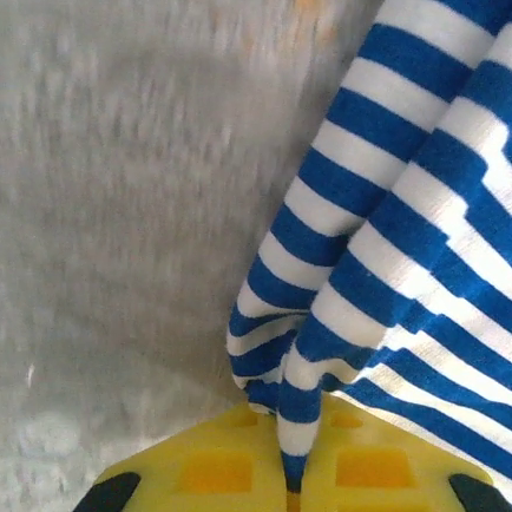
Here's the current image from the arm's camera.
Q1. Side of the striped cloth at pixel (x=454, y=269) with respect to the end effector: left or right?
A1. right

